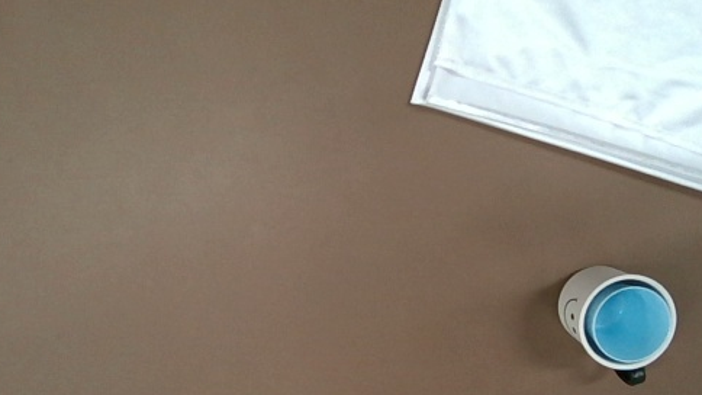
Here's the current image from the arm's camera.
**Question:** Does the blue cup at (x=628, y=317) measure less than 50 mm from side to side?
[a] Yes
[b] No
**Answer:** b

**Question:** Depth reading at the blue cup at (x=628, y=317)?
[a] 548 mm
[b] 267 mm
[c] 2311 mm
[d] 1125 mm
**Answer:** a

